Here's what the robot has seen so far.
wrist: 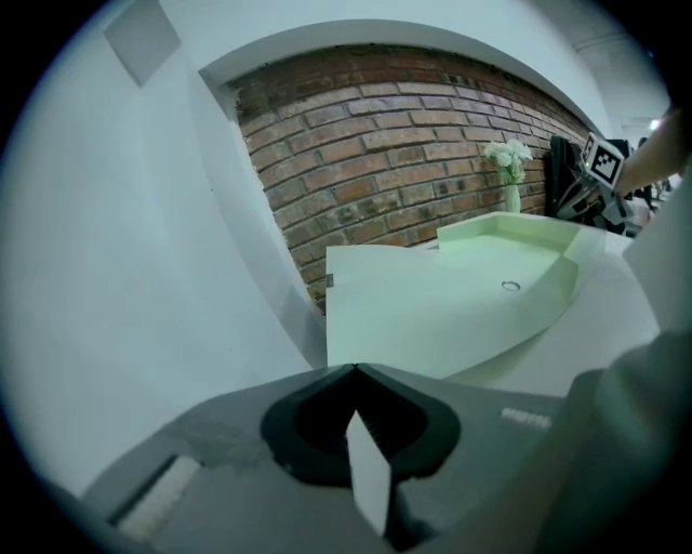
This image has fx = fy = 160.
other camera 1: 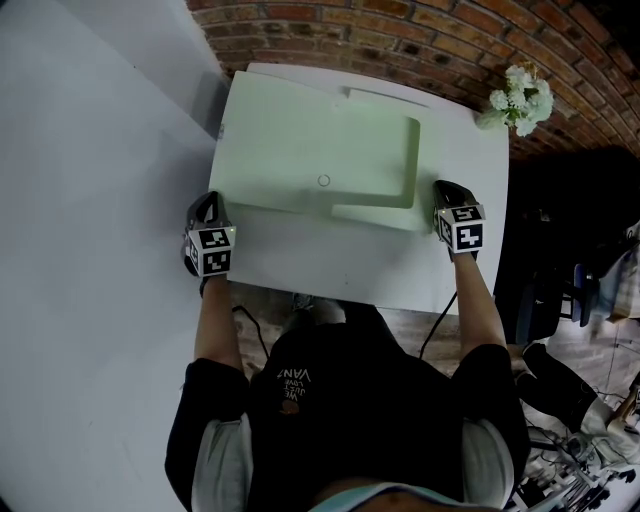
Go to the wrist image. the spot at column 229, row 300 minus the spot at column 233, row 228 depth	-0.04 m
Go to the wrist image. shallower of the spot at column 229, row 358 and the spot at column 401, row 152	the spot at column 229, row 358
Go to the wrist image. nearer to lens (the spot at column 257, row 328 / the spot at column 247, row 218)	the spot at column 257, row 328
